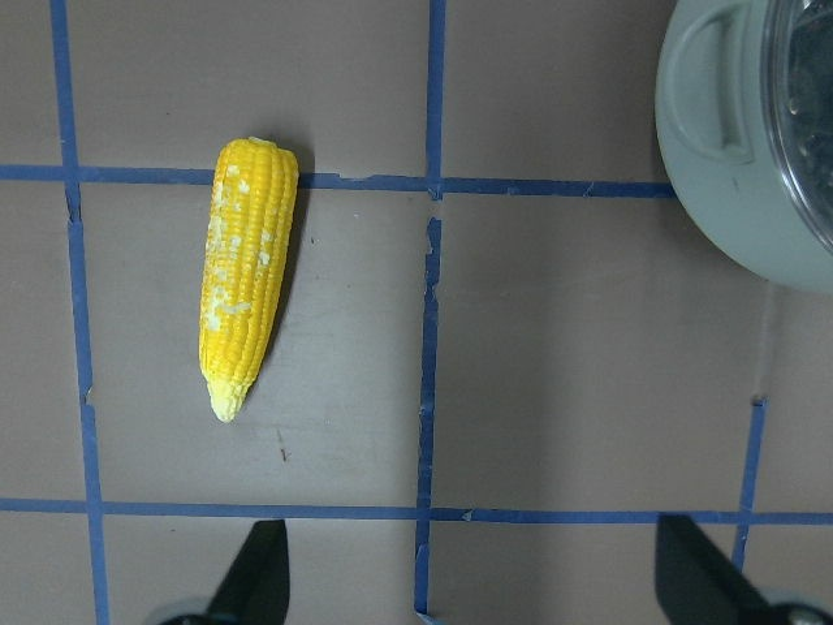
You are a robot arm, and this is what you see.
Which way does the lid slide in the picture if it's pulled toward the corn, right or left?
left

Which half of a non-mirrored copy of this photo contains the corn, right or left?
left

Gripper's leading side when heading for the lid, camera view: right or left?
right

